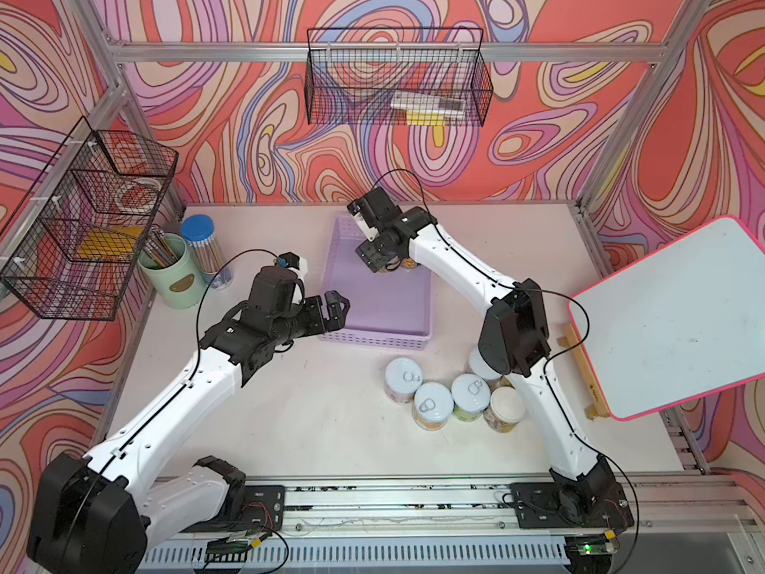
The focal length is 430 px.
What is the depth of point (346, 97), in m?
1.02
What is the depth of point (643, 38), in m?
0.91
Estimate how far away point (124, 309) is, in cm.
99.9
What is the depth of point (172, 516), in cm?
52.1
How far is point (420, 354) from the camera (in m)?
0.94
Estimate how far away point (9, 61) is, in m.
0.67
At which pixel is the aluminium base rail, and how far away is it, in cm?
(404, 526), 74.4 cm
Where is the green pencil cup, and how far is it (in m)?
(165, 260), 0.934 m
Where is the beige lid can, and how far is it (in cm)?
(507, 406), 79.8 cm
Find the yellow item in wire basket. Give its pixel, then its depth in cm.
(98, 244), 72.8 cm
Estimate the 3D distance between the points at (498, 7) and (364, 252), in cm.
57.3
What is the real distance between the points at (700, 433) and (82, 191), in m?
1.30
